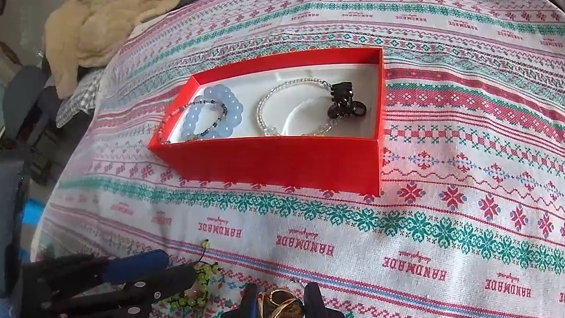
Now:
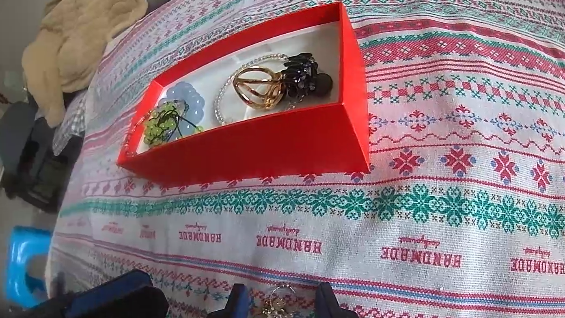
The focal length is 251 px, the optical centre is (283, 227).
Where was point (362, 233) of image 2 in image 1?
[370, 243]
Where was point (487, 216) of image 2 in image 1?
[470, 244]
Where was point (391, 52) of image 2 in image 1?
[410, 97]
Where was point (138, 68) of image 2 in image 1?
[164, 58]
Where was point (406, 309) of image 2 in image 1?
[398, 310]
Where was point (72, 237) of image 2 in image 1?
[72, 211]
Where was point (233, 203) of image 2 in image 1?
[258, 204]
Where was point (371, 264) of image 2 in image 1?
[373, 270]
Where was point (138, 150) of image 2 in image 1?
[171, 140]
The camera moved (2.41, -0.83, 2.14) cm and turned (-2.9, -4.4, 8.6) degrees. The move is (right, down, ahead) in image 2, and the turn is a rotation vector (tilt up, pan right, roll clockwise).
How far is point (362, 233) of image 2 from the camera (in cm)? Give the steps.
In image 1: (370, 243)
Lens distortion: small
Without the rotation = (370, 243) rotated by (2.9, 4.4, -8.6) degrees = (393, 216)
Parallax in x = 393 - 362 = 31 px
Pixels from centre = 393 - 283 = 110 px
Depth = (focal length * move right - pixels from centre * move ahead) / parallax = (251 * 2.41 - 110 * 2.14) / 31 = (604.91 - 235.4) / 31 = 369.51 / 31 = 11.9 cm
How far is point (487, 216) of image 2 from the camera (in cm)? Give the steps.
In image 1: (470, 244)
Lens distortion: too large to triangulate
Estimated depth: about 9.1 cm
